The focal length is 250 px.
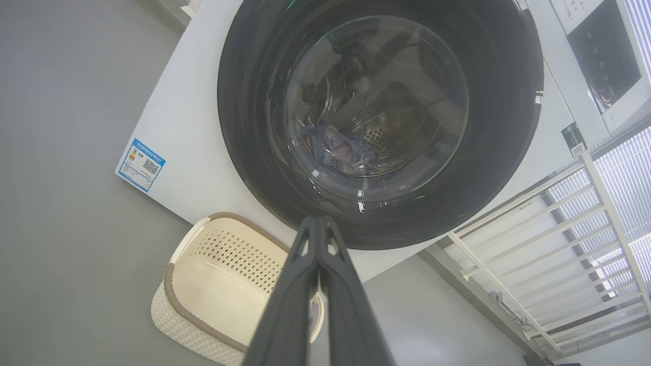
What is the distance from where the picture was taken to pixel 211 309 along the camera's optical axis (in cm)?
50.9

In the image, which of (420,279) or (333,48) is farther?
(420,279)

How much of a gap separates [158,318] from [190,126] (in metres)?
0.325

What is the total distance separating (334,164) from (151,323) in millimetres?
449

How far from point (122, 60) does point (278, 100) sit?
0.700 m

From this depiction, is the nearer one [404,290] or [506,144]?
[506,144]

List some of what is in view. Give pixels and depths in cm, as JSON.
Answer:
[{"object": "drum", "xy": [338, 150], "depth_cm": 51.6}]

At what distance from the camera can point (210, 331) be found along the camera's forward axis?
0.351 meters

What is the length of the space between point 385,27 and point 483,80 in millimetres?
158

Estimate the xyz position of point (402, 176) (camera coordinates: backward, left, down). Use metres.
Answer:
(-0.480, -0.145, -0.037)

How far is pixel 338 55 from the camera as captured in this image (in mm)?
379

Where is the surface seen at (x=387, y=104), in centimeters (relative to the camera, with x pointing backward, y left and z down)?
(-42.2, -10.3, -15.7)

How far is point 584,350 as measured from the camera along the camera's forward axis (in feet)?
6.138

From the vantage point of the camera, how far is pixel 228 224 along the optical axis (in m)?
0.524

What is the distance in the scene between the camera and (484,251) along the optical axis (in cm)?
171.3

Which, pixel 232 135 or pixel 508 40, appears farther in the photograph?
pixel 232 135

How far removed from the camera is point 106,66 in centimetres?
67.1

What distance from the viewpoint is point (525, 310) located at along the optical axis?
1.908m
